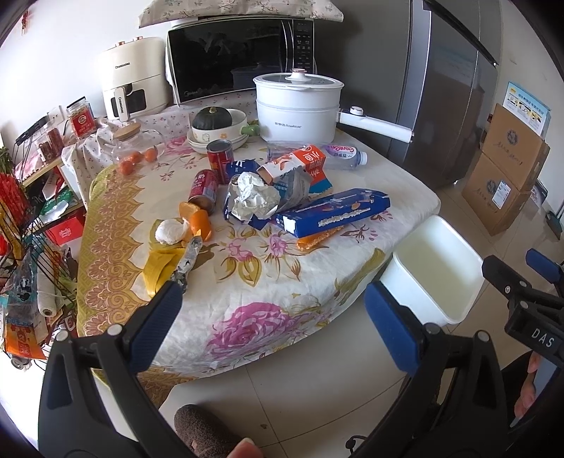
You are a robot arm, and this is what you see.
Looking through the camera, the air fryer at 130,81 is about 18.2 in away.
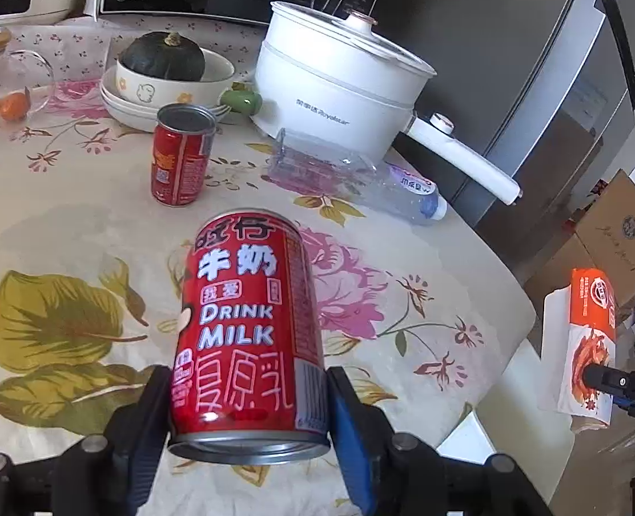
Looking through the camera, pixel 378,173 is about 14.9 in away.
